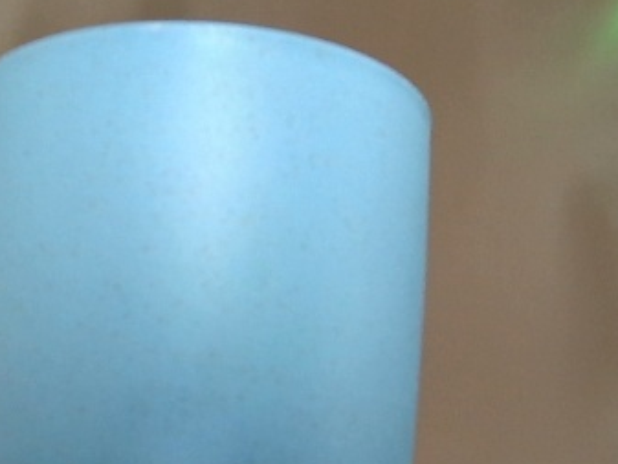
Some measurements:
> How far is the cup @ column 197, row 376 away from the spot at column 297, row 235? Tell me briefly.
I'd say 0.020 meters.
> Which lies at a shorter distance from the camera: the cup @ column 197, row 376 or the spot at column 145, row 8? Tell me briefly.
The nearer one is the cup @ column 197, row 376.
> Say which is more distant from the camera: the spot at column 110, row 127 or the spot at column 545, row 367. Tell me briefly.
Probably the spot at column 545, row 367.
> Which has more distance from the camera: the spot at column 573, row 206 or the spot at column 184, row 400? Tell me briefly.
It would be the spot at column 573, row 206.
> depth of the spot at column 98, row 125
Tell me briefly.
Roughly 0.081 meters from the viewpoint.
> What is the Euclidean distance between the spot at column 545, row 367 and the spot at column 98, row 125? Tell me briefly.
It comes to 0.593 meters.
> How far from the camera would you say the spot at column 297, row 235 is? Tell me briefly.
The depth is 0.085 meters.
